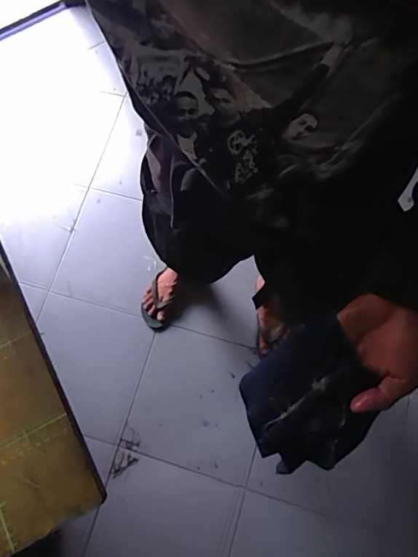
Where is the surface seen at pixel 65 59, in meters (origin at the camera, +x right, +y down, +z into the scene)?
(-0.551, -0.845, 1.672)

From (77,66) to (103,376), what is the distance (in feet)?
3.91

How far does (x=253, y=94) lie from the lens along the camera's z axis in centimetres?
31.1

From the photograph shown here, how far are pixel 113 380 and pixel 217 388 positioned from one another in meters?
0.34

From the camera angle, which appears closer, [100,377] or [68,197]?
[100,377]

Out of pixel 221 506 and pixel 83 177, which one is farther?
pixel 83 177

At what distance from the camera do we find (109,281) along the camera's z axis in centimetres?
144.1

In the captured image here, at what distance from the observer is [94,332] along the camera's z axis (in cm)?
139.2

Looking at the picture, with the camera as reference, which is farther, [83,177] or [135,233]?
[83,177]

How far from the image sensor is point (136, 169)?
1.51 meters

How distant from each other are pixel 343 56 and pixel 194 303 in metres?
1.19

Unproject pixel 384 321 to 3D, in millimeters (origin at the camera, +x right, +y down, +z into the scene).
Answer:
(162, 39, 402)

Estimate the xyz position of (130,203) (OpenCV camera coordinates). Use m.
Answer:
(-0.269, -0.259, 1.493)

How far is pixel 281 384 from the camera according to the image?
434 mm

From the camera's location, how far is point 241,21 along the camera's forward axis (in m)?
0.25

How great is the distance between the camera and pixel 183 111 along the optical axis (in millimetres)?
369

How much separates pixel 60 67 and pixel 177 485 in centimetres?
154.6

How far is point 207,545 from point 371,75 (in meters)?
1.25

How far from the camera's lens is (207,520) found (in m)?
1.22

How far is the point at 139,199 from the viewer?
4.905 feet

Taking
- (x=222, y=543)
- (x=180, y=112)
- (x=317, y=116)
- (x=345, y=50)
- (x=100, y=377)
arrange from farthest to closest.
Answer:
(x=100, y=377), (x=222, y=543), (x=180, y=112), (x=317, y=116), (x=345, y=50)

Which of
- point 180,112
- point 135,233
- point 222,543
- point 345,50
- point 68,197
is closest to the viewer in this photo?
point 345,50

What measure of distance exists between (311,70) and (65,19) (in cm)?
173.9
